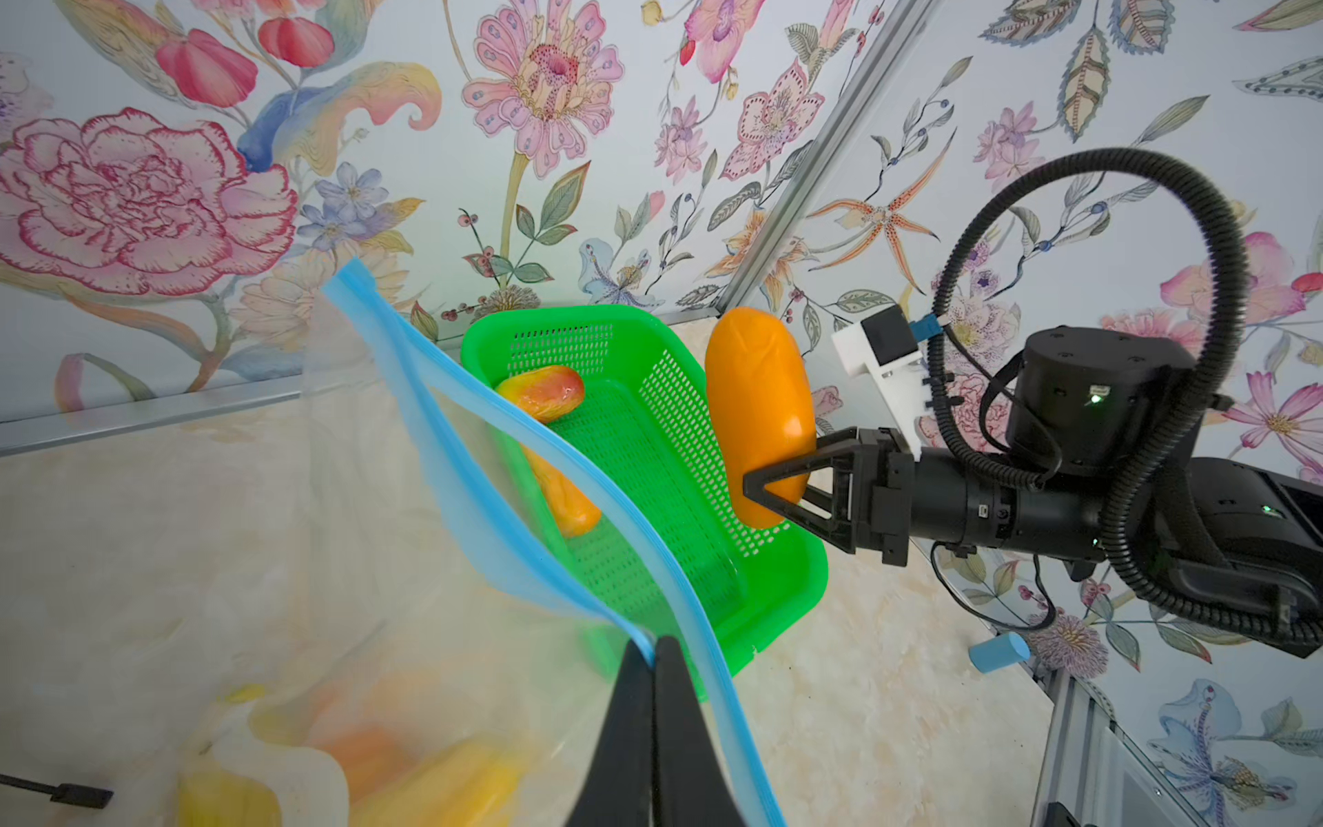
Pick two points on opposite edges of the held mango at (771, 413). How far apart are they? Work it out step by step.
Real size ≈ 7.3 cm
Edge pixels: (712, 428), (812, 403)
Size in pixels = √((812 − 712)² + (428 − 403)²) = 103 px
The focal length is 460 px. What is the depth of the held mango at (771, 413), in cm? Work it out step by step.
Distance = focal length × real size / size in pixels = 460 × 7.3 / 103 = 32.6 cm
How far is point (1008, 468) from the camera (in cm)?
26.0
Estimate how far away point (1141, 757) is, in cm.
60.8
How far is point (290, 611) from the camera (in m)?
0.33
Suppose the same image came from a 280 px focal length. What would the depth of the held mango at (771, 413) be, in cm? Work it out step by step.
Distance = focal length × real size / size in pixels = 280 × 7.3 / 103 = 19.8 cm
